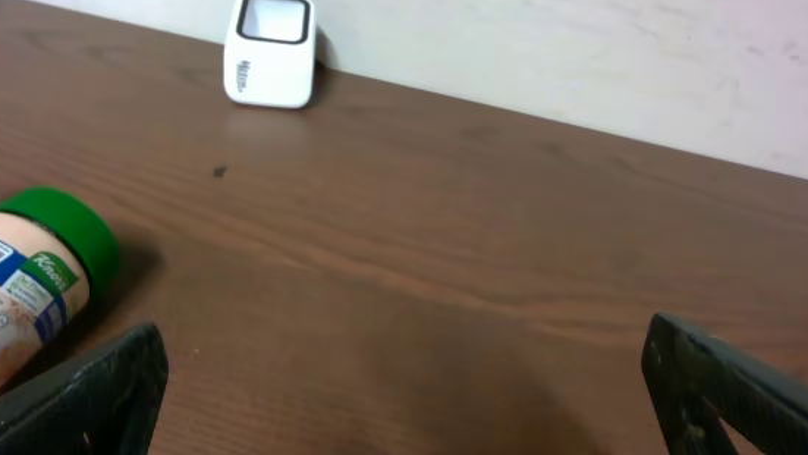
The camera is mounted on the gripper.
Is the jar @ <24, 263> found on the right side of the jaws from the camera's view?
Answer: nope
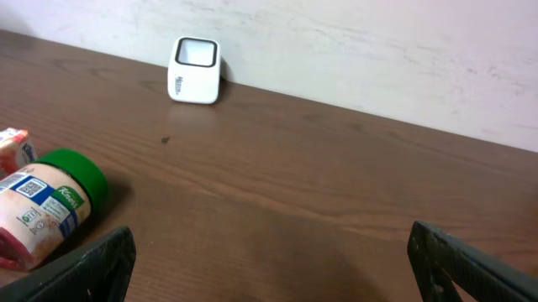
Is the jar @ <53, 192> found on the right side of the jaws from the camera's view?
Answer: nope
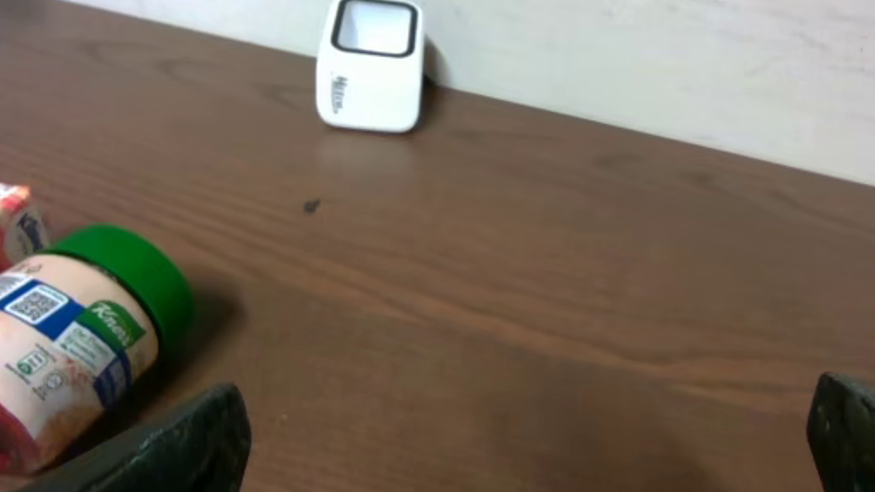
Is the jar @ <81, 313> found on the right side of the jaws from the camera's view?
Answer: nope
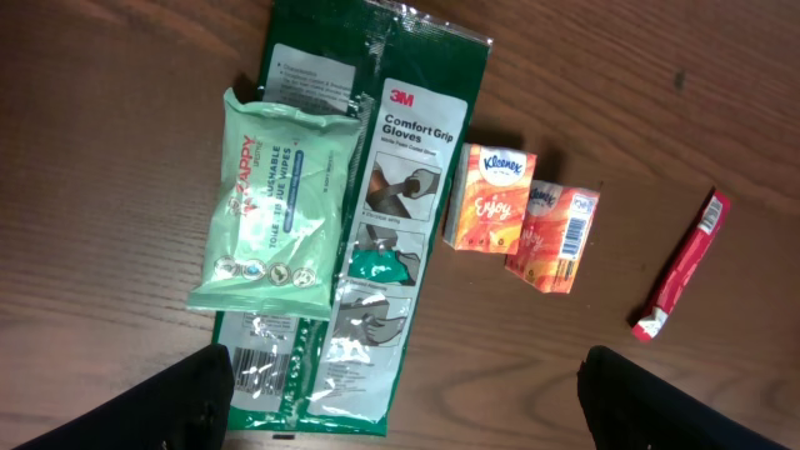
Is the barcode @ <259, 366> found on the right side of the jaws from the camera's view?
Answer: nope
